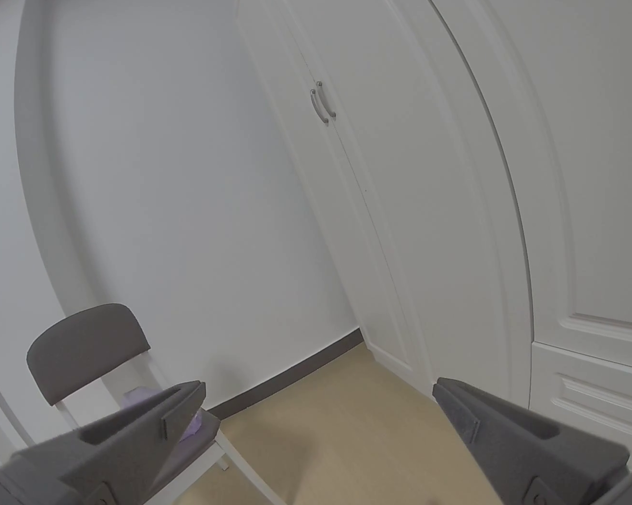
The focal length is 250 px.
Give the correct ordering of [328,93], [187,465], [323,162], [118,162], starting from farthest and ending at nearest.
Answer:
[118,162] → [323,162] → [328,93] → [187,465]

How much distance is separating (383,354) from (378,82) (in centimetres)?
97.8

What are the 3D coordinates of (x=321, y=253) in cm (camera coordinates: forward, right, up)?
(126.8, 2.6, -0.4)

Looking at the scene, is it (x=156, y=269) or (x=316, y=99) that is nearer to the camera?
(x=316, y=99)

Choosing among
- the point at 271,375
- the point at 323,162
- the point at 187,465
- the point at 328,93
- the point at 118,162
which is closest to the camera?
the point at 187,465

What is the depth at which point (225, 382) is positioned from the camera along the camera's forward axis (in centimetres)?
110.9

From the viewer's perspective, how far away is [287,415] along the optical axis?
0.996 metres

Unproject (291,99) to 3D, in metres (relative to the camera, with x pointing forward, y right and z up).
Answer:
(0.775, -0.083, 0.524)

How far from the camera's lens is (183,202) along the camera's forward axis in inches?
40.87

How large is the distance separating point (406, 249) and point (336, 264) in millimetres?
485

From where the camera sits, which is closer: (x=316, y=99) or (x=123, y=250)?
(x=316, y=99)

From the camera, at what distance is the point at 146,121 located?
37.74 inches

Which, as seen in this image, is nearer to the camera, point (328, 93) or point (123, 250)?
point (328, 93)

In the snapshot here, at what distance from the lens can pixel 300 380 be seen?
4.017 feet

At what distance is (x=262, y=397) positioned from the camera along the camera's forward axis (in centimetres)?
116.5

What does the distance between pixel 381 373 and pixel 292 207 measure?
2.932 feet

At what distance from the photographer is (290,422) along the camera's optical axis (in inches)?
37.22

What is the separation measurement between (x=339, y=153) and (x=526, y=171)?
0.489 meters

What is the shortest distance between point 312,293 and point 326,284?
0.084 metres

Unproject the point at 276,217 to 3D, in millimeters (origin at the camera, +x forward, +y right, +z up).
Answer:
(1185, -188, 170)

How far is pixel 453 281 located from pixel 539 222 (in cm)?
23.3

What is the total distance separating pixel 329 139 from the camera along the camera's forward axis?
0.690 metres

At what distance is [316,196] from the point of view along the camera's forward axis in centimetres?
93.7
